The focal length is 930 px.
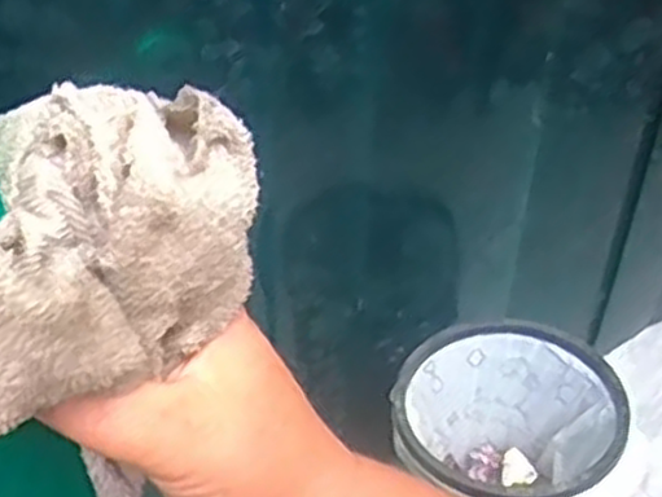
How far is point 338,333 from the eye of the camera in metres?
1.03

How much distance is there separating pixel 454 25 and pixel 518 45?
0.10 m

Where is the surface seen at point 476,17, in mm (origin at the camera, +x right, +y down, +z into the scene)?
(141, -225, 895)

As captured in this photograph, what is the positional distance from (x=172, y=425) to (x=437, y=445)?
0.91 metres

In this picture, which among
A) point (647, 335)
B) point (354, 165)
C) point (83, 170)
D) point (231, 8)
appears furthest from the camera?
point (647, 335)

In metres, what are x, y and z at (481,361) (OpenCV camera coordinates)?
(0.178, 0.134, 1.110)

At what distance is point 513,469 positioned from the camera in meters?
1.12

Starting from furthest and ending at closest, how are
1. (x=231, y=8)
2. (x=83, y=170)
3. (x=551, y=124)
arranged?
1. (x=551, y=124)
2. (x=231, y=8)
3. (x=83, y=170)

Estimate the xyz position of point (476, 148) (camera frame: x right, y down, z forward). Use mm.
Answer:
(159, -110, 1014)

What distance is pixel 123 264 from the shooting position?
0.809 feet

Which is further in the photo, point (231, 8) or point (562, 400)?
point (562, 400)

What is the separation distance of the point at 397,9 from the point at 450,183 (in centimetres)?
25.5

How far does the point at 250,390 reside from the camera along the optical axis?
0.924ft

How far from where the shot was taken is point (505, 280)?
1171 millimetres

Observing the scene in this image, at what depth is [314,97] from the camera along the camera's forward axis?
84.7 centimetres

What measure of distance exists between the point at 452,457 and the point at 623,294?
0.44 m

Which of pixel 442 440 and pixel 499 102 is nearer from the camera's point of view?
pixel 499 102

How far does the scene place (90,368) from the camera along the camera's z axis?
0.764 feet

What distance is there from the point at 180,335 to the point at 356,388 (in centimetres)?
83.7

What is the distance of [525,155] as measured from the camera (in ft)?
3.51

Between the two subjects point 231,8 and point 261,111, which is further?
point 261,111

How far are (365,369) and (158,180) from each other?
86.0 cm

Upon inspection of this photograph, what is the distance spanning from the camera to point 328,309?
3.311 ft
